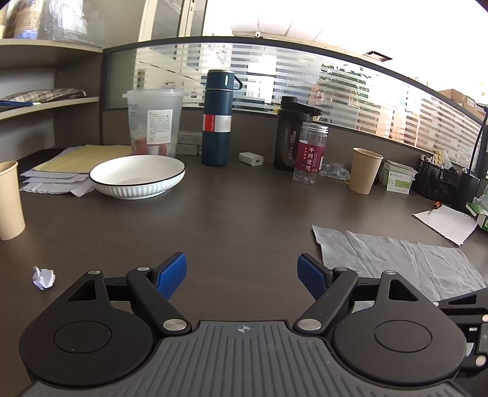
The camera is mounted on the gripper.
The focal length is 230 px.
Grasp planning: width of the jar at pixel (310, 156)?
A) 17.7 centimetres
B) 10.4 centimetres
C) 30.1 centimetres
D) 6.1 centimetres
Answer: D
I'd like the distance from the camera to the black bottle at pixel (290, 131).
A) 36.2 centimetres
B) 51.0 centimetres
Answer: B
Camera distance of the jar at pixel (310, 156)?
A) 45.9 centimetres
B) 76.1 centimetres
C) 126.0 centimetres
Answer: A
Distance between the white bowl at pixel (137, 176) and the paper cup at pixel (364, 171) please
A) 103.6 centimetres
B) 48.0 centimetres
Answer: B
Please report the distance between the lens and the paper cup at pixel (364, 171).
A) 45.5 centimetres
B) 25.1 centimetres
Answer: A
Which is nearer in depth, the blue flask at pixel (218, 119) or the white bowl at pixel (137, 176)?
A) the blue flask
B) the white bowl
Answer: B
